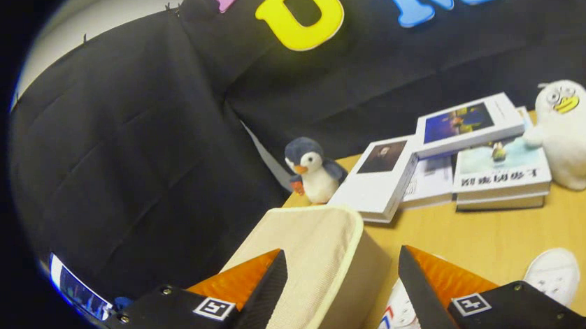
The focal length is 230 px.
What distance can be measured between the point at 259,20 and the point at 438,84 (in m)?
0.671

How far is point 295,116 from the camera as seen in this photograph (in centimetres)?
89.7

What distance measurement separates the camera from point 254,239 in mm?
378

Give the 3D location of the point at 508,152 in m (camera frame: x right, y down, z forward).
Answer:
(0.345, -0.021, 0.253)

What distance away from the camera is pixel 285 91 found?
839 millimetres

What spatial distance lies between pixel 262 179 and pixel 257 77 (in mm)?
580

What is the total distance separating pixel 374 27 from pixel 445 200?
55.1 centimetres

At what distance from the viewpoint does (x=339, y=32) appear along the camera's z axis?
1.894 ft

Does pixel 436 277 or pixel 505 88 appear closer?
pixel 436 277

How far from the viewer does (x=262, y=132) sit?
41.89 inches

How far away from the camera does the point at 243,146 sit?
1.160m

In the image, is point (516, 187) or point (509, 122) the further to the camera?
point (509, 122)

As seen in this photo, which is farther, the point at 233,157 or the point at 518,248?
the point at 233,157

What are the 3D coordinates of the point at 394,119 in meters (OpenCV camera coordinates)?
(0.322, -0.167, 0.671)

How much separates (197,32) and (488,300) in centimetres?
127.5

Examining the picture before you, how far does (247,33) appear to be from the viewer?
755 millimetres

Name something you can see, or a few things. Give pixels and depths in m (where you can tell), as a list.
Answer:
- white duck plush [573, 135]
- beige fabric storage box [315, 277]
- small penguin plush [313, 170]: 0.580 m

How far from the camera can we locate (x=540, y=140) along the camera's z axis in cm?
19.7
